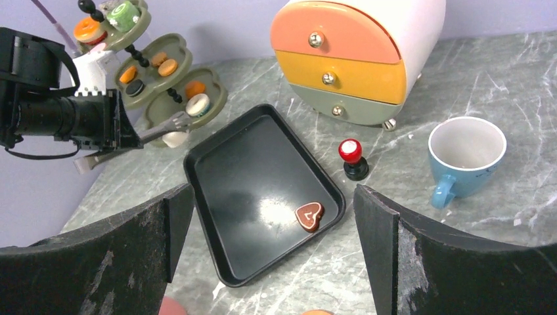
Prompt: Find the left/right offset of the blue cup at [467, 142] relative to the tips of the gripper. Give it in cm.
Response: right 25.7

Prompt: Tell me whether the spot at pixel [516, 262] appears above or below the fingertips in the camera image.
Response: Below.

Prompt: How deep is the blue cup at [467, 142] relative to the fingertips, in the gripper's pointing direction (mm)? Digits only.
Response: 184

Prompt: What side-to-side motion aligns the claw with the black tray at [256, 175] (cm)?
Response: left 5.0

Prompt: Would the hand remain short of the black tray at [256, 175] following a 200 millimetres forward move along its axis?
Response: Yes.

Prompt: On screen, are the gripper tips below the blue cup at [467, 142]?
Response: Yes.

